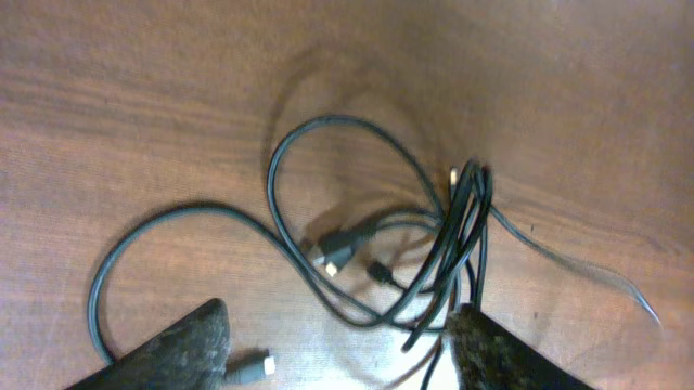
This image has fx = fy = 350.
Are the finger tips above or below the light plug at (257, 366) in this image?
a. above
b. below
a
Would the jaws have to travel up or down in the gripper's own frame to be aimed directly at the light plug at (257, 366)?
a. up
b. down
b
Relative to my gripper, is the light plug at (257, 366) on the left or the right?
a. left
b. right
a
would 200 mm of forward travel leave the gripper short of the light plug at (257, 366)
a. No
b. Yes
a
